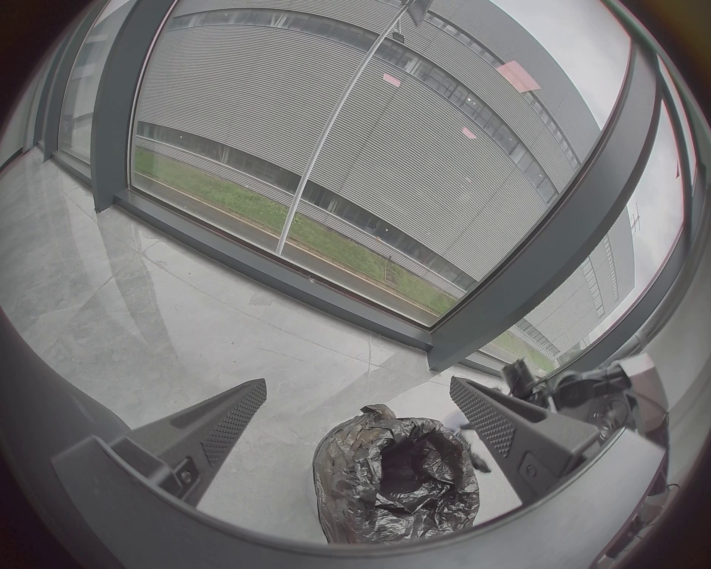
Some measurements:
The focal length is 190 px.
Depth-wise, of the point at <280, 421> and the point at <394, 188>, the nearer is the point at <280, 421>.
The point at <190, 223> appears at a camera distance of 474 mm.
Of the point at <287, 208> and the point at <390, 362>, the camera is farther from the point at <390, 362>.
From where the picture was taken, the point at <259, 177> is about 435 mm away.
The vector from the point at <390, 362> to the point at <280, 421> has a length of 372 mm.
